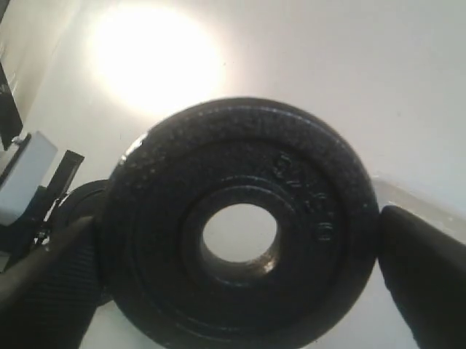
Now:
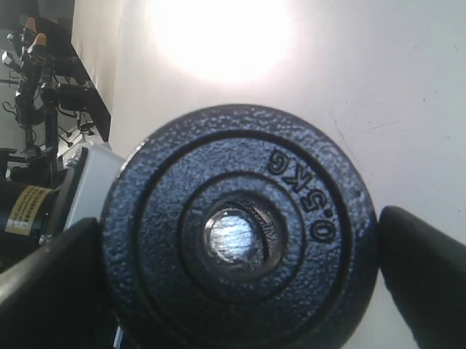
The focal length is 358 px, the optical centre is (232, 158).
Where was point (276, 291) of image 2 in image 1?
on the gripper
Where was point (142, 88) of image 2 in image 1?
[65, 107]
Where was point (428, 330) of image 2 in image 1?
on the gripper
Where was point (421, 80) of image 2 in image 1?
hidden
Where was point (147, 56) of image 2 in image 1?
[77, 80]
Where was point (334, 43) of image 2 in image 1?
hidden
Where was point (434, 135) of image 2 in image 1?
hidden
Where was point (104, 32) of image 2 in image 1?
[36, 44]
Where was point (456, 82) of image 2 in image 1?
hidden
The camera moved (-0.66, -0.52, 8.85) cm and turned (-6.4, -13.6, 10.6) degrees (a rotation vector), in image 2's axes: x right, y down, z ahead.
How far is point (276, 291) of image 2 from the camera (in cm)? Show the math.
Match in image 1: it moves with the camera, so can't triangulate
Depth by eye ≈ 8.0 cm
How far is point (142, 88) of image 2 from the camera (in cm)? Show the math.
Match in image 1: (65, 107)
Lens distortion: small
Without the rotation = (65, 107) rotated by (6.4, 13.6, -10.6) degrees = (148, 94)
Shift in x = 148 − 142 = 6 px, too small to triangulate
Depth by eye ≈ 67.7 cm
